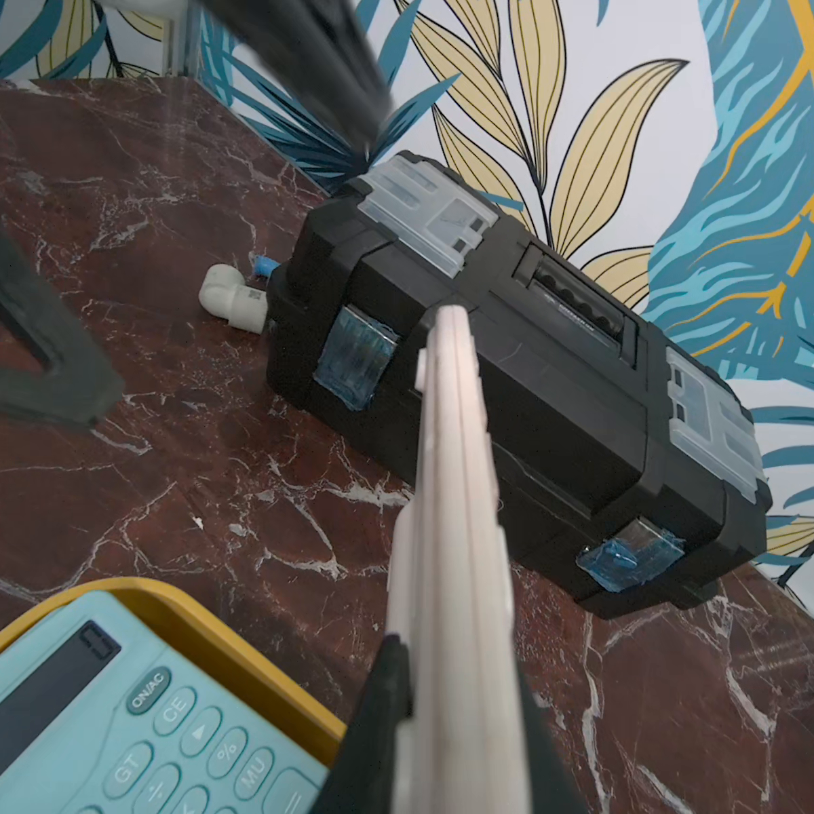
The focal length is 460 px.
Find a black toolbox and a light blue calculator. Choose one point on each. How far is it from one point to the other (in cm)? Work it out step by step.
Black toolbox: at (629, 462), depth: about 31.8 cm
Light blue calculator: at (91, 724), depth: about 18.4 cm
Difference in the image plane: about 28.1 cm
Depth difference = 31.8 - 18.4 = 13.4 cm
Distance = sqrt(difference in the image plane^2 + depth difference^2) = sqrt(28.1^2 + 13.4^2) = 31.1 cm
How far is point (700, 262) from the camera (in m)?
0.514
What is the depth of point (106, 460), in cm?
31.9
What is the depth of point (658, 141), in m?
0.480
